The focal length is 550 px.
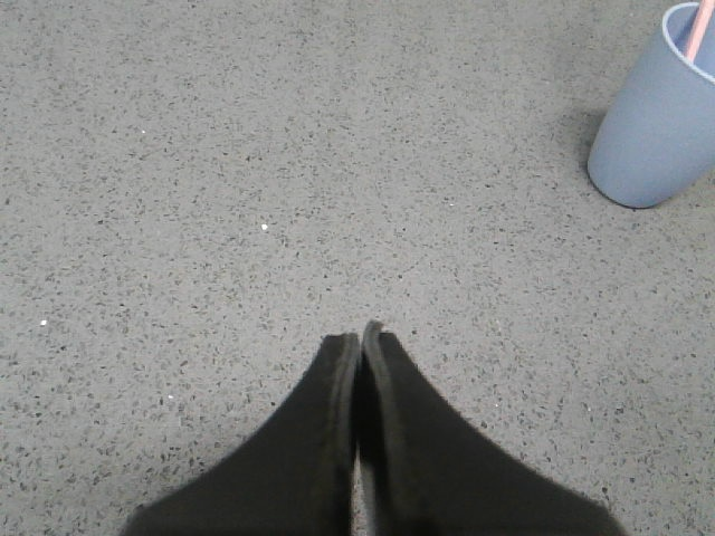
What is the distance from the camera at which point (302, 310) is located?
28.0 centimetres

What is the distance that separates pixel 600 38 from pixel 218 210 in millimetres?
354

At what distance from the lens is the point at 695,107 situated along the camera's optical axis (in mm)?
280

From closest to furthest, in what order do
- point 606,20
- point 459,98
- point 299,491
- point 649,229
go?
point 299,491, point 649,229, point 459,98, point 606,20

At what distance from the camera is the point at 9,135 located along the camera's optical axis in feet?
1.018

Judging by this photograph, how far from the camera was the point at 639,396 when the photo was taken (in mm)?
284

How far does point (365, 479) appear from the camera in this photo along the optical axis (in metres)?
0.101

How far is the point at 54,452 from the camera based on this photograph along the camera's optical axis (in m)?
0.227

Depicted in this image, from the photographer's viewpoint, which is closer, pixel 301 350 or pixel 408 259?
pixel 301 350

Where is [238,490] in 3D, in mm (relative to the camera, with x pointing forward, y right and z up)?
(63, -14, -28)

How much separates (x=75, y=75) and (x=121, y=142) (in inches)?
2.50

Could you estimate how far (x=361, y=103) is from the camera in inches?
14.61

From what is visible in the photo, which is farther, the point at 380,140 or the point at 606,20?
the point at 606,20

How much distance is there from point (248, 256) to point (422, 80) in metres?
0.191

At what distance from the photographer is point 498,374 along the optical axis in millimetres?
278

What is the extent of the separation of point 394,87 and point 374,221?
119mm

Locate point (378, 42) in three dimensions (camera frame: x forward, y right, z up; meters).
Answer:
(0.410, 0.015, 0.149)

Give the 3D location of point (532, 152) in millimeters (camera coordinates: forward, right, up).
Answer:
(371, 117, 61)

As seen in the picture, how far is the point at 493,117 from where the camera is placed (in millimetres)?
384

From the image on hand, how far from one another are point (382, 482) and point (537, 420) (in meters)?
0.213

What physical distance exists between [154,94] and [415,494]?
33.5cm

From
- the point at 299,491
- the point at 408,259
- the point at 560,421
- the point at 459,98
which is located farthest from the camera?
the point at 459,98

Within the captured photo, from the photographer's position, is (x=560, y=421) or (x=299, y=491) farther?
(x=560, y=421)
